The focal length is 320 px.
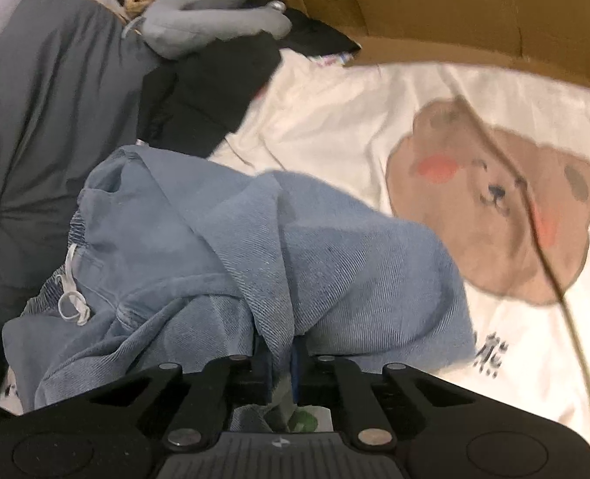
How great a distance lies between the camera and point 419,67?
0.36 meters

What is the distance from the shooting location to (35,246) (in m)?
0.48

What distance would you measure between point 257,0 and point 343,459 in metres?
0.76

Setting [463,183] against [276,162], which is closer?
[463,183]

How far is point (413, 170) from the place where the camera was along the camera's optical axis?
10.78 inches

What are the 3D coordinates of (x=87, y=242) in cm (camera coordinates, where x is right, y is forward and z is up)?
(-33.4, 45.1, 0.2)

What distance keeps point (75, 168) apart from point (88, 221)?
0.439 feet

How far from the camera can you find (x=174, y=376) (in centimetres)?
7.6

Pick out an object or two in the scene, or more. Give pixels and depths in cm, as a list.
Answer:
- grey duvet (24,136): 42.6 cm
- bear-print bedsheet (495,215): 21.8 cm
- grey plush toy (207,18): 42.6 cm
- white drawstring (72,293): 37.5 cm

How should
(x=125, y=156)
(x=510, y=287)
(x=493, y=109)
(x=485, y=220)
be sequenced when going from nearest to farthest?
(x=510, y=287)
(x=485, y=220)
(x=493, y=109)
(x=125, y=156)

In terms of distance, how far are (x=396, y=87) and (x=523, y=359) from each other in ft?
1.08

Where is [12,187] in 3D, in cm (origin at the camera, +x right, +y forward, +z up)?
(-52.7, 43.7, 11.3)

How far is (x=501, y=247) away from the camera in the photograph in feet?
0.67

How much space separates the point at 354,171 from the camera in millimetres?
305

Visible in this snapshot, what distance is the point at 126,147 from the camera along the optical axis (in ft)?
1.55

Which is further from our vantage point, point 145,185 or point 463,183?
point 145,185

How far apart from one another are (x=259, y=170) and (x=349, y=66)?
0.866 ft

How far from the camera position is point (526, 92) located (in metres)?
0.27
